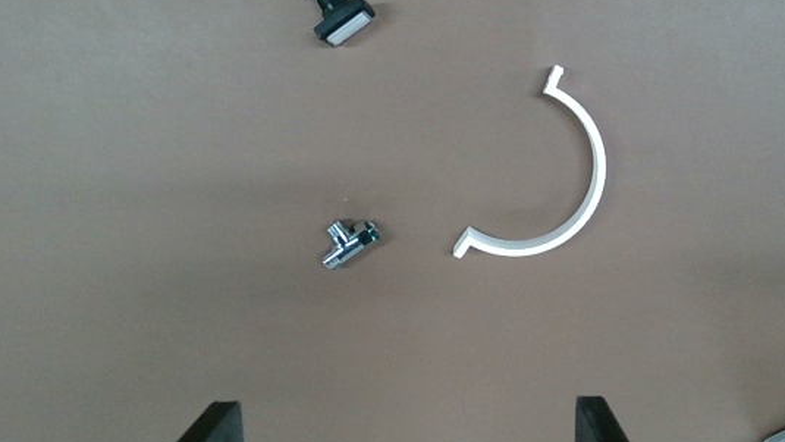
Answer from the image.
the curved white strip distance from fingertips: 37.2 cm
